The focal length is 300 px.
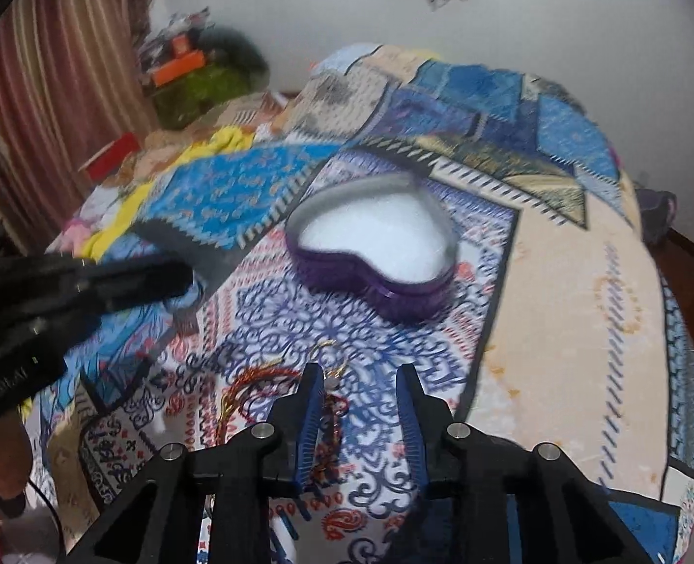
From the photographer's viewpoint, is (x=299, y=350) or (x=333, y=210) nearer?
(x=299, y=350)

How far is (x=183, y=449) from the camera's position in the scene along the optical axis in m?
0.06

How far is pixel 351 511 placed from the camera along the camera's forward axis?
3.71 inches

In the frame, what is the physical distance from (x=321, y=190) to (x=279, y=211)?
6.5 centimetres

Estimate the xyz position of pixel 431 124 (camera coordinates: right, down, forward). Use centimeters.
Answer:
(14.6, -28.0, 46.9)

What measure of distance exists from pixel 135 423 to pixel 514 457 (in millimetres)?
181

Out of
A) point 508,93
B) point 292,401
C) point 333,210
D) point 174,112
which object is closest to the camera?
point 292,401

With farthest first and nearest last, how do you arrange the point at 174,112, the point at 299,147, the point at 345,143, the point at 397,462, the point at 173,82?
1. the point at 174,112
2. the point at 173,82
3. the point at 345,143
4. the point at 299,147
5. the point at 397,462

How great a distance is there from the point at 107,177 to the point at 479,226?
112.2 centimetres

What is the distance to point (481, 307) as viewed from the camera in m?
0.17

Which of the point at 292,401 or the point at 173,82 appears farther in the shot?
the point at 173,82

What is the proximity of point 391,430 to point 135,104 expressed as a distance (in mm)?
2058

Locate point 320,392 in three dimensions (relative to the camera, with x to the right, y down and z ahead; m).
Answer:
(-0.010, 0.040, 0.104)

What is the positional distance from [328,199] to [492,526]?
0.599 ft

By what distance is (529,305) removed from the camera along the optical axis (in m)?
0.17

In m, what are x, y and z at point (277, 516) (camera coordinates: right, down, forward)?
(-0.029, 0.095, 0.095)

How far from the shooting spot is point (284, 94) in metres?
0.93

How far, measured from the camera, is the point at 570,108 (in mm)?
471

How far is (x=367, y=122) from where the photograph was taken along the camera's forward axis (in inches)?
20.71

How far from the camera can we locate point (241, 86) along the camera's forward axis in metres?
1.45

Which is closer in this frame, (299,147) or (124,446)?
(124,446)

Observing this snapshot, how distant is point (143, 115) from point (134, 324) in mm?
1895

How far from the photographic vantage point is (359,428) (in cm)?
12.3
